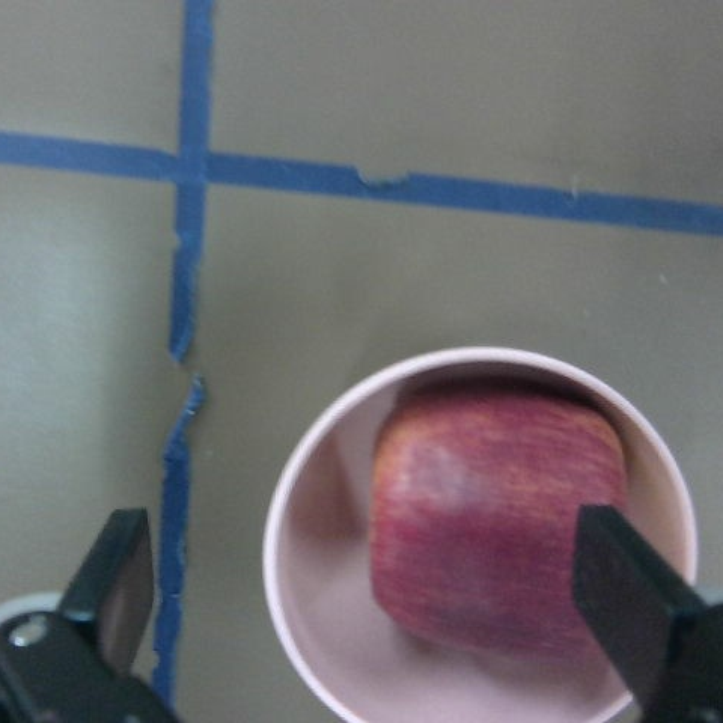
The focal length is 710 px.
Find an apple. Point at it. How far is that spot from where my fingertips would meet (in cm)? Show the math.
Where the fingertips would meet: pixel (359, 529), depth ≈ 15.9 cm
Apple: pixel (485, 466), depth ≈ 17.7 cm
Ahead = object depth − fingertip depth = 17.7 − 15.9 = 1.8 cm
Right of the fingertips ≈ 3.3 cm
Down from the fingertips ≈ -1.2 cm
Total distance = √(ahead² + right² + down²) = √(1.8² + 3.3² + (-1.2)²) = 3.9 cm
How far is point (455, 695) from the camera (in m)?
0.225
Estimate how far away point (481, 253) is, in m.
0.232
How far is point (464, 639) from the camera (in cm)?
18.5
